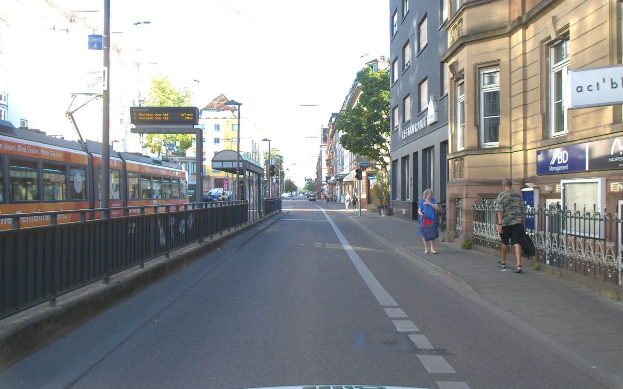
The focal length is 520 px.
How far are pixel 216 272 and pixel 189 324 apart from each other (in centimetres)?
397

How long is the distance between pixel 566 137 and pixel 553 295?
14.9ft

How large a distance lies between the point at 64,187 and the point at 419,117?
15760 millimetres

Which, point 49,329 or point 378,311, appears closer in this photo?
point 49,329

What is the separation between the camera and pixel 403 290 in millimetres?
8885

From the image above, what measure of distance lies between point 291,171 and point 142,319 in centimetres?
6723

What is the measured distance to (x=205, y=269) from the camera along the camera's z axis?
10.7m

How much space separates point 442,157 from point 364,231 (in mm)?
4237

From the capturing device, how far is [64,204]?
668 inches

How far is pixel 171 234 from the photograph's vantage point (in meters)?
9.63

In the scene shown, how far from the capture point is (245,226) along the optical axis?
20.0m

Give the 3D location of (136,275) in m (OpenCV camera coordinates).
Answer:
(-2.76, 1.23, 8.03)

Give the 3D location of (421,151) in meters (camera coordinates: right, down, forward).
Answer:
(4.94, -1.79, 24.60)

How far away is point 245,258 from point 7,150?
703cm

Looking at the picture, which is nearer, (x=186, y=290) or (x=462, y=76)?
(x=186, y=290)

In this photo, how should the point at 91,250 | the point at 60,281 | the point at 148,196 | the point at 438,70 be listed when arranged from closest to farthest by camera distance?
the point at 60,281 < the point at 91,250 < the point at 438,70 < the point at 148,196

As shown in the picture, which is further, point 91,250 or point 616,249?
point 616,249

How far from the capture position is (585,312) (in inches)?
275

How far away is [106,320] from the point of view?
6162mm

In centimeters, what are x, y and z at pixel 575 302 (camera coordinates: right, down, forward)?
(369, 151, 747)

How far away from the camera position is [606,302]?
739 cm

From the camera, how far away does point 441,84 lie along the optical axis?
69.4ft

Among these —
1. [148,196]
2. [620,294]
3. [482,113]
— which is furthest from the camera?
[148,196]
